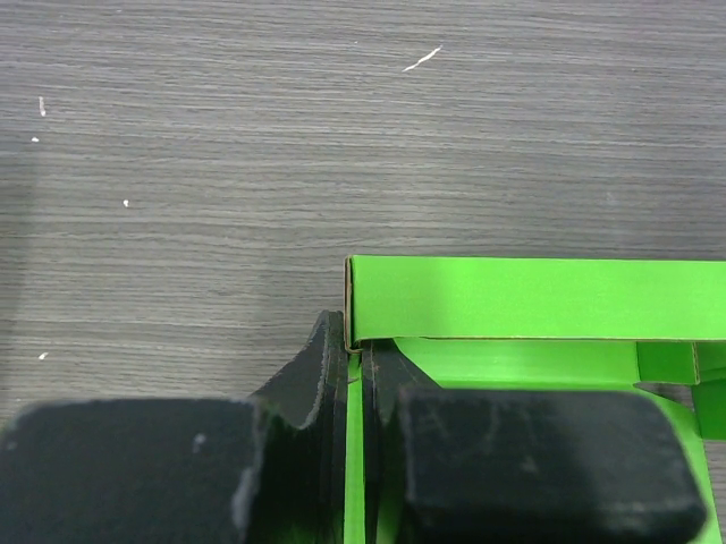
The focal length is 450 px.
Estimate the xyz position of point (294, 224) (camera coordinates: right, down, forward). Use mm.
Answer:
(-31, -22, 199)

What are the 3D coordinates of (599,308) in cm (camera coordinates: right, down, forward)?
(5.8, 0.8, 10.9)

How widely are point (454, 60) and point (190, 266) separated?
0.16 m

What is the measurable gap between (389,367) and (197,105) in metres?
0.17

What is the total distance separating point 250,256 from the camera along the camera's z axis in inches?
7.64

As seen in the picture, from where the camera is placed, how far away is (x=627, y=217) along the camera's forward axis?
0.21 meters

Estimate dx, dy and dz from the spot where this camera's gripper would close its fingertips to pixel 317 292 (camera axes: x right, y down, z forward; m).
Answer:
(-0.017, -0.010, 0.042)

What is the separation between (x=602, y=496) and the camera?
0.097 ft

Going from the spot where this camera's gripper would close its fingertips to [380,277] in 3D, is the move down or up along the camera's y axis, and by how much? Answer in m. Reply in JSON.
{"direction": "up", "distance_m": 0.018}

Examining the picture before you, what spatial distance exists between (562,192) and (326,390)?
0.555ft

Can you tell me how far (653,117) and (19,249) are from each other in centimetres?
30.3

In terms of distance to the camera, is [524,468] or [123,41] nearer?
[524,468]

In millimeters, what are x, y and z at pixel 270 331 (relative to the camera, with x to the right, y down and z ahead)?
(-39, 24, 186)

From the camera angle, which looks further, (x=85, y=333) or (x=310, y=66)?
(x=310, y=66)

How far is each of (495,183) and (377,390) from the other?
0.494 feet

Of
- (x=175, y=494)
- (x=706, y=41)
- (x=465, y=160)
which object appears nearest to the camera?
(x=175, y=494)

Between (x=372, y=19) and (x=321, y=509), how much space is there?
0.764ft

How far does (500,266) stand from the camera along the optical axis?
112mm

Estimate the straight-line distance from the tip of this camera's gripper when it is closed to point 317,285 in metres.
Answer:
0.05

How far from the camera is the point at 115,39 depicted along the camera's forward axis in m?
0.22

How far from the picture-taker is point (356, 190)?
0.20m

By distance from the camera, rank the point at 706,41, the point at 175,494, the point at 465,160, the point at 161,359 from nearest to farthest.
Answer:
the point at 175,494 < the point at 161,359 < the point at 465,160 < the point at 706,41

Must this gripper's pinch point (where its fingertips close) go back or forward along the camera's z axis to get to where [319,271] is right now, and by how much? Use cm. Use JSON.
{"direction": "forward", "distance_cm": 4.4}

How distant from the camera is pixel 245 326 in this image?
7.35 inches

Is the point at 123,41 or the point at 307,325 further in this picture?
the point at 123,41

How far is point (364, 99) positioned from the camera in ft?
0.71

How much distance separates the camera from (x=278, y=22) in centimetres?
22.5
